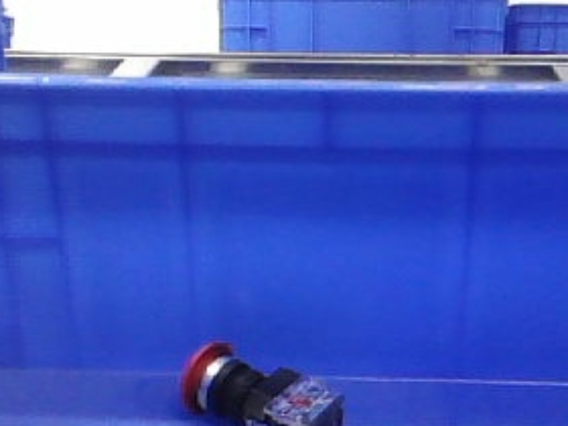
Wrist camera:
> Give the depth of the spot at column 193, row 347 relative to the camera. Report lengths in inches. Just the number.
20.7
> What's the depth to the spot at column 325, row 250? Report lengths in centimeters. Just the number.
49.7
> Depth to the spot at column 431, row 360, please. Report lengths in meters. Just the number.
0.515
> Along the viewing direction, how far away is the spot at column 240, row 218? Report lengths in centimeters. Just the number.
49.5
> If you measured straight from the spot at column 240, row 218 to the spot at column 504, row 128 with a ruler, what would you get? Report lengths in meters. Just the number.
0.134
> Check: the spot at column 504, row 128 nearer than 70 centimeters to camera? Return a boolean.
True
